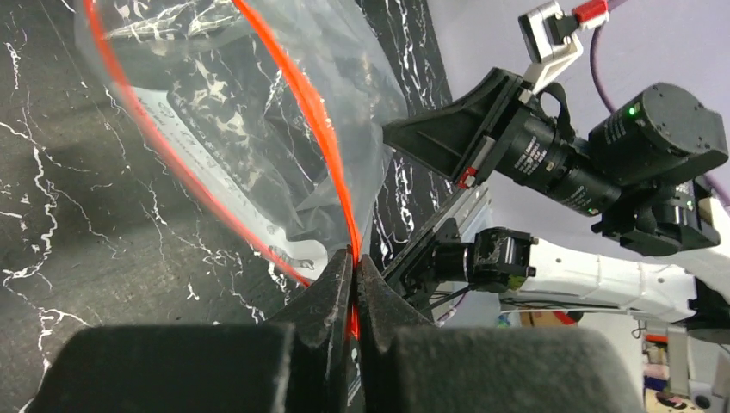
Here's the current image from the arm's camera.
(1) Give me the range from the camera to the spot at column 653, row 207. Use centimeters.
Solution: I'd estimate 31.0 centimeters.
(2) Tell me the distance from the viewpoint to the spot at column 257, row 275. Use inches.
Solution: 13.6 inches, roughly.
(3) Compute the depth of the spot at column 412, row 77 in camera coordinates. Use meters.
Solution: Roughly 0.600 meters from the viewpoint.
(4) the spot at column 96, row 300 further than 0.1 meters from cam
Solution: yes
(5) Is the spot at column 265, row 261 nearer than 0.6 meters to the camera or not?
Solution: yes
